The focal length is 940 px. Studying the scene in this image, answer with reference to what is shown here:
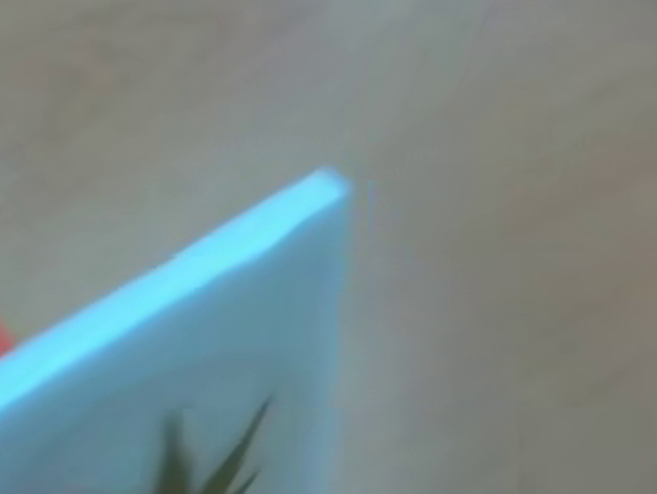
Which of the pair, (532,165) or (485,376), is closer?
(485,376)

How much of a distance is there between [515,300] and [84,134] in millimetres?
109

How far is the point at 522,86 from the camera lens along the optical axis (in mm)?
260

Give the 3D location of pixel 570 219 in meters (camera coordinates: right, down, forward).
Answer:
(0.056, -0.006, 0.228)

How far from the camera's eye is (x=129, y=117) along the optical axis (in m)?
0.23

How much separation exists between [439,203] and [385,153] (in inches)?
0.78

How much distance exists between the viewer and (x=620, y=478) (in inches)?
7.14

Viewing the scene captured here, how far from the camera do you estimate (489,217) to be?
225 mm

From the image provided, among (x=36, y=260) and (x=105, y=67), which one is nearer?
(x=36, y=260)

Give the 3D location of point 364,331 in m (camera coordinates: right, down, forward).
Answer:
(0.007, 0.018, 0.198)

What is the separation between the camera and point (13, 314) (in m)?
0.19

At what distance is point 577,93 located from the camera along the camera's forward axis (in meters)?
0.26

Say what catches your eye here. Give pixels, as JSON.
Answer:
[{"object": "card", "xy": [145, 492]}]

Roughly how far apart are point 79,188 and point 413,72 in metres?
0.10

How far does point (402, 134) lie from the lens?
241mm

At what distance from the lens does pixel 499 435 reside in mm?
184

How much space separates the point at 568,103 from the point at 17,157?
0.14 m
